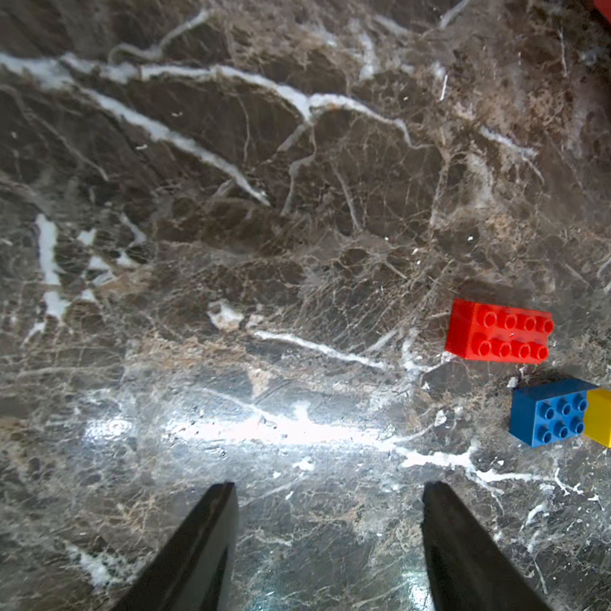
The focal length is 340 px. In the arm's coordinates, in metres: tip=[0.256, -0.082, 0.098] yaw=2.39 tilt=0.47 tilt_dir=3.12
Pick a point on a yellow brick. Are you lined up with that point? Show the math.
Yellow brick: pixel (609, 414)
Spot straight below the gripper: (267, 382)
Error right in the picture ≈ 0.222 m
Error up in the picture ≈ -0.039 m
Picture right, in the arm's axes = (cos(yaw), sin(yaw)) = (cos(2.39), sin(2.39)) = (-0.731, 0.683)
Picture up, in the arm's axes = (-sin(yaw), cos(yaw)) = (-0.683, -0.731)
Move = error right * picture right + error up * picture up = 0.222 * (-0.731, 0.683) + (-0.039) * (-0.683, -0.731) = (-0.136, 0.180) m
Target = tip + move = (0.256, -0.082) + (-0.136, 0.180) = (0.120, 0.098) m
Distance to move = sqrt((-0.136)^2 + 0.180^2) = 0.226 m
Lined up (within 0.02 m)? 0.226 >= 0.02, so no
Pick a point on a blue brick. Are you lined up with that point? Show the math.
Blue brick: pixel (537, 423)
Spot straight below the gripper: (267, 382)
Error right in the picture ≈ 0.177 m
Error up in the picture ≈ -0.045 m
Picture right, in the arm's axes = (cos(yaw), sin(yaw)) = (cos(2.39), sin(2.39)) = (-0.731, 0.683)
Picture up, in the arm's axes = (-sin(yaw), cos(yaw)) = (-0.683, -0.731)
Move = error right * picture right + error up * picture up = 0.177 * (-0.731, 0.683) + (-0.045) * (-0.683, -0.731) = (-0.099, 0.154) m
Target = tip + move = (0.256, -0.082) + (-0.099, 0.154) = (0.157, 0.072) m
Distance to move = sqrt((-0.099)^2 + 0.154^2) = 0.183 m
Lined up (within 0.02 m)? 0.183 >= 0.02, so no
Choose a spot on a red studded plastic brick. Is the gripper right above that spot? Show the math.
Red studded plastic brick: pixel (497, 334)
Spot straight below the gripper: (267, 382)
Error right in the picture ≈ 0.135 m
Error up in the picture ≈ 0.017 m
Picture right, in the arm's axes = (cos(yaw), sin(yaw)) = (cos(2.39), sin(2.39)) = (-0.731, 0.683)
Picture up, in the arm's axes = (-sin(yaw), cos(yaw)) = (-0.683, -0.731)
Move = error right * picture right + error up * picture up = 0.135 * (-0.731, 0.683) + 0.017 * (-0.683, -0.731) = (-0.110, 0.080) m
Target = tip + move = (0.256, -0.082) + (-0.110, 0.080) = (0.146, -0.002) m
Distance to move = sqrt((-0.110)^2 + 0.080^2) = 0.136 m
Lined up (within 0.02 m)? 0.136 >= 0.02, so no
